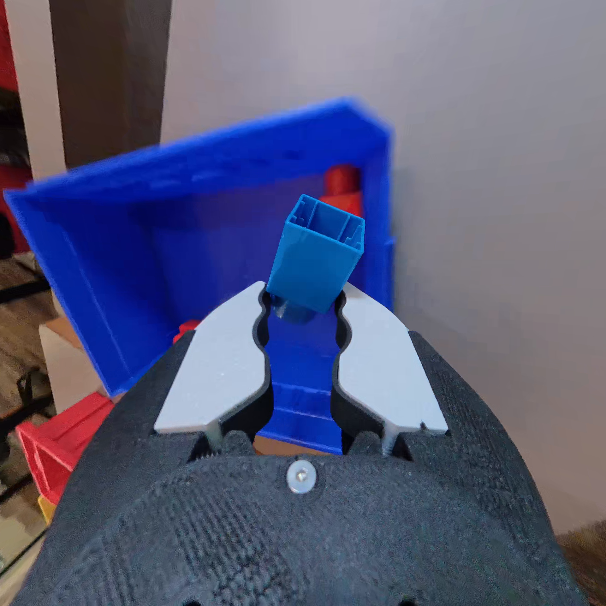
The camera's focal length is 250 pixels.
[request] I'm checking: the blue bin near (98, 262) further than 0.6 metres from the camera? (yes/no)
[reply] no
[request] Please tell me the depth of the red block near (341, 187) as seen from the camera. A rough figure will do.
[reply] 18 centimetres
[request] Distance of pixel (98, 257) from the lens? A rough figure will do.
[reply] 26 centimetres
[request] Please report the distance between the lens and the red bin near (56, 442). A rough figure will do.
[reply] 39 centimetres
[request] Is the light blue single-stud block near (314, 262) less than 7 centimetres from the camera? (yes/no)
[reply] no
